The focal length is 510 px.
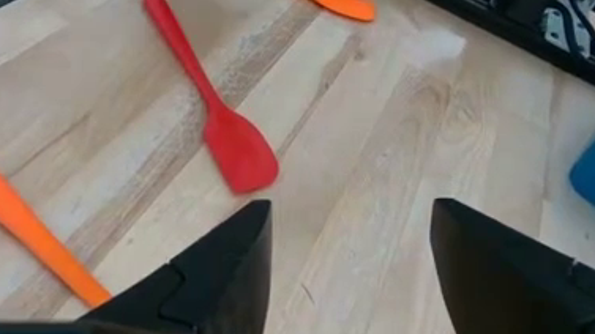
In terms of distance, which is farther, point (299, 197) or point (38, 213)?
point (299, 197)

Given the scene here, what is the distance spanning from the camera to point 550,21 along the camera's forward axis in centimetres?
53.0

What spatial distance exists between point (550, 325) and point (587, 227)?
37.7 centimetres

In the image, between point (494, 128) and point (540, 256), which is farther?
point (494, 128)

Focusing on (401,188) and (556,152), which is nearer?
(401,188)

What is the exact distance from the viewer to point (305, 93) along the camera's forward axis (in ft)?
1.298

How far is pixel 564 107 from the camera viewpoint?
19.15 inches

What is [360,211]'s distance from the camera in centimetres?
33.8

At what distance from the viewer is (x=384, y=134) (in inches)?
15.38

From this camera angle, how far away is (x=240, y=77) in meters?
0.386

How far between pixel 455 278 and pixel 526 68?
1.584 ft

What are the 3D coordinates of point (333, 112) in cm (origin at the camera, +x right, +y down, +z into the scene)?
(2.8, -4.2, 39.1)

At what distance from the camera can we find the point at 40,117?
0.313 metres

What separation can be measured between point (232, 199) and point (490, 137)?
0.768 feet

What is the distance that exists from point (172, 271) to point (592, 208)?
0.418m

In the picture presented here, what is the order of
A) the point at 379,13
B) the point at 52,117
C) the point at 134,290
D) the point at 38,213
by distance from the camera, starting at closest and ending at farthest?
the point at 134,290
the point at 38,213
the point at 52,117
the point at 379,13

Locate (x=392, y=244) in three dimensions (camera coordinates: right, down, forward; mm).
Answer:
(60, 49, 329)

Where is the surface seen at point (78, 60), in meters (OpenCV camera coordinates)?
(-0.152, -0.074, 0.350)

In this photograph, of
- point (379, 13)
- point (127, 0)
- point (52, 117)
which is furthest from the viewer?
point (379, 13)

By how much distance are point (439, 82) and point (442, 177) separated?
11.4 cm

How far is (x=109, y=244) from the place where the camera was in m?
0.275

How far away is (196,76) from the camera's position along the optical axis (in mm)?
368

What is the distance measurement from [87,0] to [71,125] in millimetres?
131
